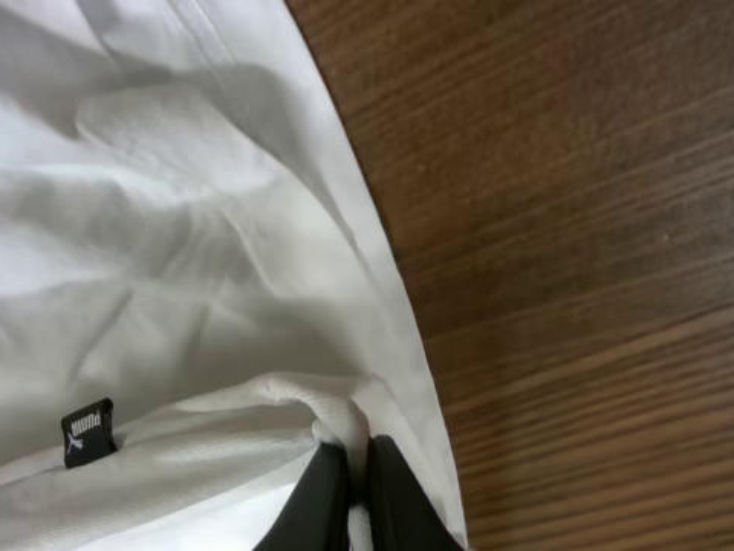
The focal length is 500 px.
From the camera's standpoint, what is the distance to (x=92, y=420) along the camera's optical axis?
180mm

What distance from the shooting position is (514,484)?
165 millimetres

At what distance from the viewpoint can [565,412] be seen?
0.15 meters

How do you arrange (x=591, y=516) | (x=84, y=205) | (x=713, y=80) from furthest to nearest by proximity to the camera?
(x=591, y=516) > (x=84, y=205) > (x=713, y=80)

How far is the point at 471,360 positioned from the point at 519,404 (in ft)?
0.07

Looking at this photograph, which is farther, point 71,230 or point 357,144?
point 71,230

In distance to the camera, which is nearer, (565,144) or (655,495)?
(565,144)

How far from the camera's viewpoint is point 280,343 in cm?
15.5

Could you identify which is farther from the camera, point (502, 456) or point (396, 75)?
point (502, 456)

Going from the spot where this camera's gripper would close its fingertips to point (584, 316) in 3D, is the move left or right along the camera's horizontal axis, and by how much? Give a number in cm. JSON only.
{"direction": "right", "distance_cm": 6.0}

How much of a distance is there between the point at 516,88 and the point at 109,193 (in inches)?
4.45

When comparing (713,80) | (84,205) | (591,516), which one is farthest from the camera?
(591,516)

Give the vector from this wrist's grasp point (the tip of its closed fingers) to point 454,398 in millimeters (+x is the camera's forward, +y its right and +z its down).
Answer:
(60, 28, 4)

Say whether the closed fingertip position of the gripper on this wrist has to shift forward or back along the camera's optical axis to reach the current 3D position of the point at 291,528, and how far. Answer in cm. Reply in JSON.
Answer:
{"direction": "back", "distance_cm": 3.5}

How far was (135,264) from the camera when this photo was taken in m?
0.15

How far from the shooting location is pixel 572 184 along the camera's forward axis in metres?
0.12

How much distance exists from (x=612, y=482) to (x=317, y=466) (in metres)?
0.12

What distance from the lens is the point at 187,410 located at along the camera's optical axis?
0.568ft

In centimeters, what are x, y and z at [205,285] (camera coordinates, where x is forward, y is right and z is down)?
(15.0, -4.9, 0.3)

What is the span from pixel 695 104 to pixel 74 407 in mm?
214

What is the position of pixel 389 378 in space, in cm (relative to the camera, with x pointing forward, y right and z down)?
(15.2, 0.7, 3.2)

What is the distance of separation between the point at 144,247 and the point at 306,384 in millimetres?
64

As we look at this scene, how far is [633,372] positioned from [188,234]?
0.439 feet

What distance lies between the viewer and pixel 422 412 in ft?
0.51

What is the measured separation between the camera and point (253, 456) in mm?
173

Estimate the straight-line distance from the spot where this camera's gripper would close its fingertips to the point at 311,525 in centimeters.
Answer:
3.6

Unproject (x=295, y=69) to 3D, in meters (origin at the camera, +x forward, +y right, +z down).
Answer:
(0.121, -0.017, -0.050)
